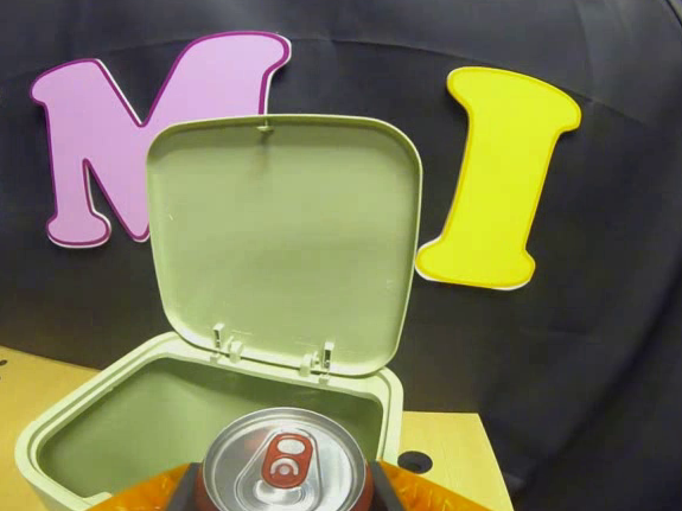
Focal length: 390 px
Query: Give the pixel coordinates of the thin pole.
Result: I can't tell, because I don't see any thin pole.
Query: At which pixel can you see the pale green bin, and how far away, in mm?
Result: (81,420), 190 millimeters
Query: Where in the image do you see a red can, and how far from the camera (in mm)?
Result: (284,485), 98 millimeters
